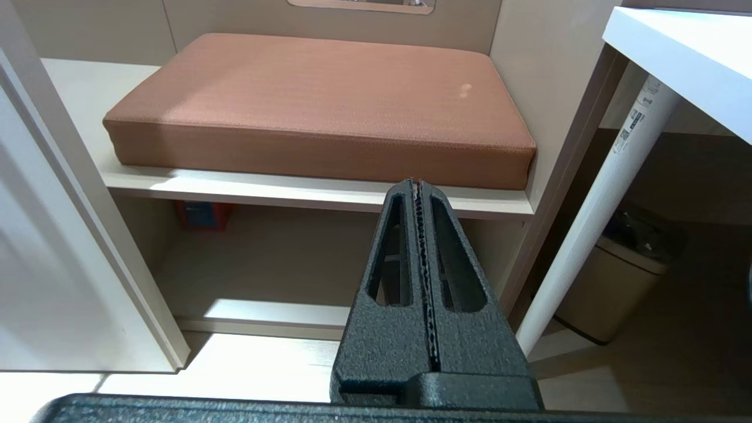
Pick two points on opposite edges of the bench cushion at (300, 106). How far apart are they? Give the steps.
Actual size ≈ 67.0 cm
Endpoints: (125, 95), (523, 121)
Size in the image = sqrt((523 - 125)^2 + (121 - 95)^2) = 399 px
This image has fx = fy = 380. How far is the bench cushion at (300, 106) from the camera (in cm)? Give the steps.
Depth = focal length * actual size / size in the image = 380 * 67.0 / 399 = 63.8 cm
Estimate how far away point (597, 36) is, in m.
0.446
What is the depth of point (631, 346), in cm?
91.3
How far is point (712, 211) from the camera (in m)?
1.256
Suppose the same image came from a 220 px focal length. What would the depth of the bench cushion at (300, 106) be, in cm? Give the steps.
Depth = focal length * actual size / size in the image = 220 * 67.0 / 399 = 36.9 cm
